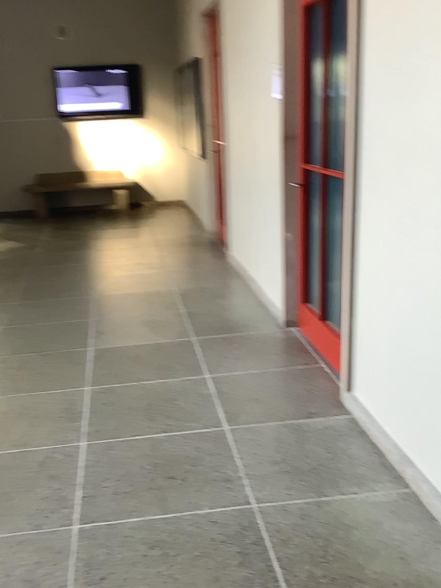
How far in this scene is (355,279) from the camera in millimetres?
3175

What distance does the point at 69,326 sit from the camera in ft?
15.9

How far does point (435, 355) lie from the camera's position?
96.1 inches

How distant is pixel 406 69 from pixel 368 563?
68.6 inches

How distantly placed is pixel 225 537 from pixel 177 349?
6.55ft

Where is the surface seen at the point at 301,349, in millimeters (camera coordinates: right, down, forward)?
(506, 347, 4229)

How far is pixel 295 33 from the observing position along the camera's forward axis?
416 centimetres

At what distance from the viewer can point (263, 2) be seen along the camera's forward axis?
463cm

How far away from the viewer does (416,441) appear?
2.64m

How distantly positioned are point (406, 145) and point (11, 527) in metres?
2.06

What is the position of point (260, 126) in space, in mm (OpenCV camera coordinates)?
(285, -1201, 4952)

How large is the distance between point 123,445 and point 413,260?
5.02 feet

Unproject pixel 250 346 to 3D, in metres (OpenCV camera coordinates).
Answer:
(0.19, 0.33, 4.32)

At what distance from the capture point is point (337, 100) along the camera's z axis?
3504 millimetres

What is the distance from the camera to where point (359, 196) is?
306cm

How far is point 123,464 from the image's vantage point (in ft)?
9.64

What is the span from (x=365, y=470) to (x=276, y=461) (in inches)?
14.8

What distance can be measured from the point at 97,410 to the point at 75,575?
1314mm

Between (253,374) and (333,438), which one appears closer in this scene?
(333,438)
